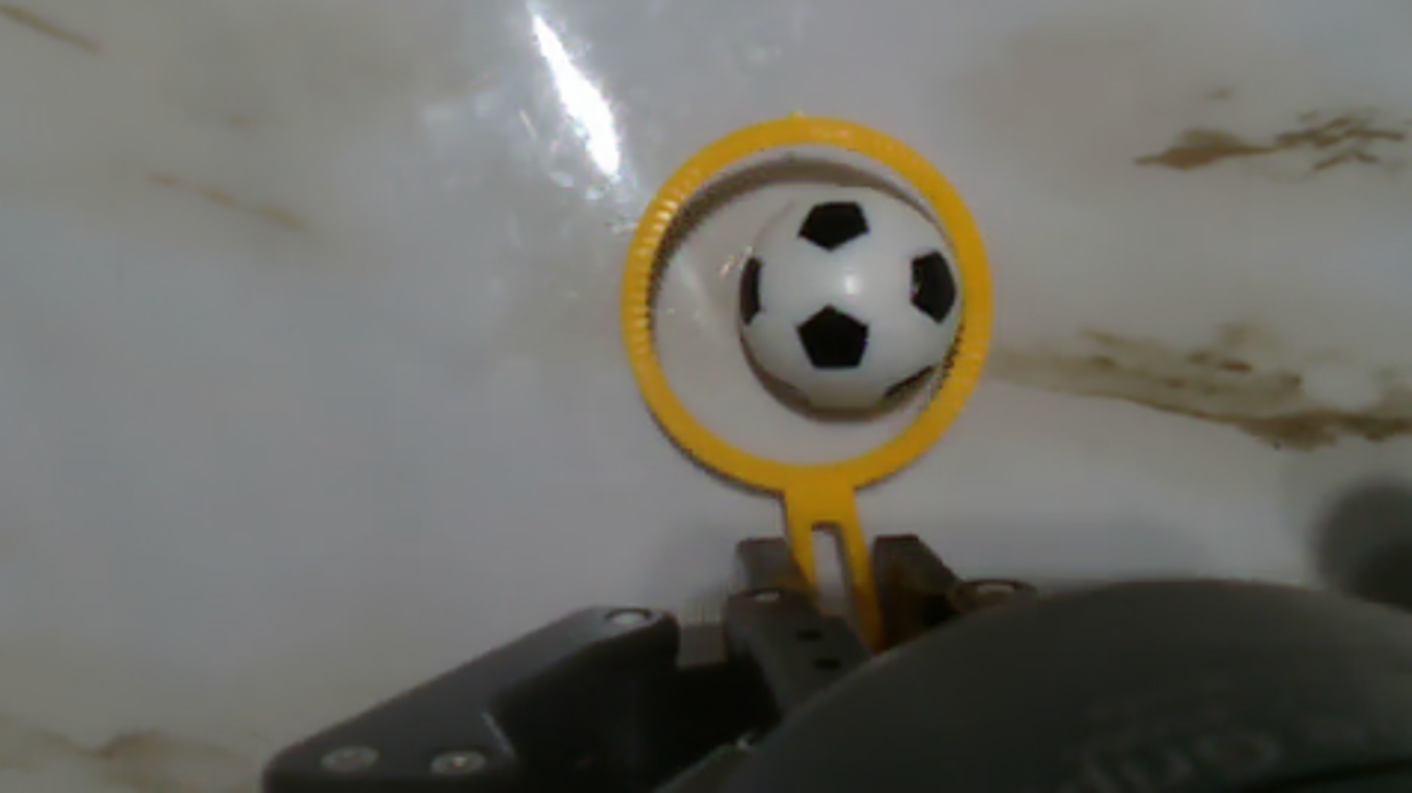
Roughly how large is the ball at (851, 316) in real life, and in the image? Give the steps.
Real size ≈ 3.5 cm
Edges: (851, 188), (851, 411)
Apparent size = 411 − 188 = 223 px
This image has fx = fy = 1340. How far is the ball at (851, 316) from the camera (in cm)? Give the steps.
Depth = focal length × real size / apparent size = 1340 × 3.5 / 223 = 21.0 cm
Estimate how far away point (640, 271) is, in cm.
23.0
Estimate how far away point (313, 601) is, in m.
0.233
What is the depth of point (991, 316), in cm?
23.2
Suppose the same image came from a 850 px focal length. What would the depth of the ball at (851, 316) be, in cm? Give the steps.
Depth = focal length × real size / apparent size = 850 × 3.5 / 223 = 13.3 cm
